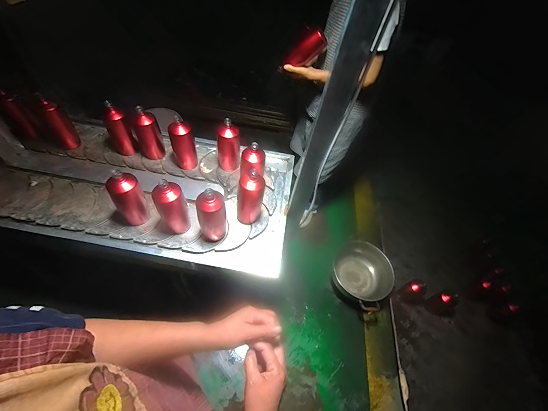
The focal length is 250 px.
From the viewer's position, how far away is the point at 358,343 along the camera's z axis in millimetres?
1331

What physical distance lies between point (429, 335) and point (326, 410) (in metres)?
0.639

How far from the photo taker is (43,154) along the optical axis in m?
0.902

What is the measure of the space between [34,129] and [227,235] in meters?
0.875

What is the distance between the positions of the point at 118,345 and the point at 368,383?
127.8cm

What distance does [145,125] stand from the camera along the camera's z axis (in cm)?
87.9

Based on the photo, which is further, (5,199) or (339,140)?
(339,140)

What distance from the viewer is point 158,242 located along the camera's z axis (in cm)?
78.5

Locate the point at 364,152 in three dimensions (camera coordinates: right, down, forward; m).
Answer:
(0.650, -0.378, 1.802)

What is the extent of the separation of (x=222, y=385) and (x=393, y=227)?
130.0 centimetres

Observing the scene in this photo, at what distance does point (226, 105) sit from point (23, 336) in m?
2.143

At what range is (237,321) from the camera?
1.404ft

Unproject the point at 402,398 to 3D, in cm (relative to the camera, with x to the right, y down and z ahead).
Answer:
(58.2, 87.4, 114.2)

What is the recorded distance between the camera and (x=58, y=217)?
793 mm

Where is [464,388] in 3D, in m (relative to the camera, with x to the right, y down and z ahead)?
(0.889, 0.857, 1.179)

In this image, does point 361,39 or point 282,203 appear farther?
point 282,203

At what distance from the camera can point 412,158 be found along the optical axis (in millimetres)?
1615

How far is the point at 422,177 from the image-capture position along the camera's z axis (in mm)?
1570

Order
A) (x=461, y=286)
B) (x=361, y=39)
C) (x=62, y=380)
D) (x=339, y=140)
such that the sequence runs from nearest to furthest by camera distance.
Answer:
(x=62, y=380) < (x=361, y=39) < (x=339, y=140) < (x=461, y=286)

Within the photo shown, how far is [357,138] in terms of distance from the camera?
1.779 meters

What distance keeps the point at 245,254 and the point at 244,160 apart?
30.5 centimetres

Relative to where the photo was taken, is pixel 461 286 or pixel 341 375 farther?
pixel 461 286

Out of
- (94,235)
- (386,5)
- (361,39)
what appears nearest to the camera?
(386,5)
